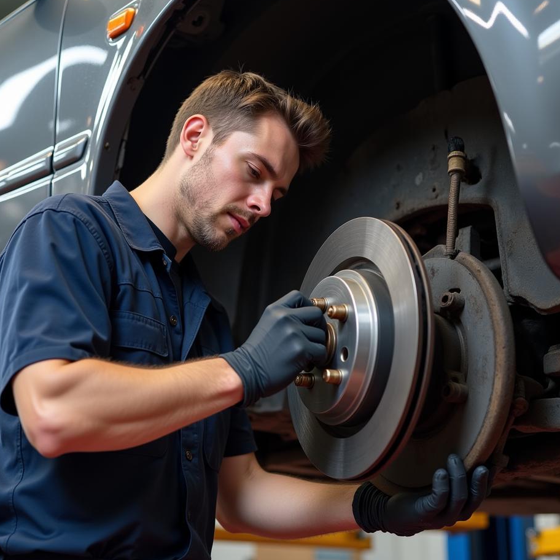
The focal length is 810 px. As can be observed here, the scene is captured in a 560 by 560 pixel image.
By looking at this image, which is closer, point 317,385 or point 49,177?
point 317,385

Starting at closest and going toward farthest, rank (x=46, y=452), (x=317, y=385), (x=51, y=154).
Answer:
(x=46, y=452) < (x=317, y=385) < (x=51, y=154)

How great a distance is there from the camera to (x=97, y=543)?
2.95 feet

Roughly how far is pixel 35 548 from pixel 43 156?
56cm

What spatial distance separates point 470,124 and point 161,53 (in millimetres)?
440

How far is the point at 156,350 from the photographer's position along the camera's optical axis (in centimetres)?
99

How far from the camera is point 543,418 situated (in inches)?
35.4

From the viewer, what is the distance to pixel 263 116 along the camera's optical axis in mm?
1123

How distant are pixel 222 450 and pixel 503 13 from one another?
0.70 meters

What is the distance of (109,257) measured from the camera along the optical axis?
974mm

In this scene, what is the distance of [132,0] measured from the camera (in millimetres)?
1132

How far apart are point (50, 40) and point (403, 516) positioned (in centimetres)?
86

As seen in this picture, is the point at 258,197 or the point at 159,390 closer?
the point at 159,390

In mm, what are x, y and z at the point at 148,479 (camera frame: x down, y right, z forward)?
(238, -157, 969)

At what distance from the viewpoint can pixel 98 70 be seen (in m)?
1.14

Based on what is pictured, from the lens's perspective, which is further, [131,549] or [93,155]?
[93,155]

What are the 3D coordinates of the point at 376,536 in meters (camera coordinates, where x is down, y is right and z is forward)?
(2.07, 0.78, 6.57)

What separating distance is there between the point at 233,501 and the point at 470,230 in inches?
22.3

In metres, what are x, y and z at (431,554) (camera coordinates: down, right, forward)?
(2.26, 1.25, 6.71)

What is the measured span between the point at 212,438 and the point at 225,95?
1.53ft

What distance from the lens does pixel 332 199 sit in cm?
130

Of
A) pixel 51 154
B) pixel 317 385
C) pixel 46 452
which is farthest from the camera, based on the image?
pixel 51 154

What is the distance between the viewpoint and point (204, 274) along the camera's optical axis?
1371 millimetres
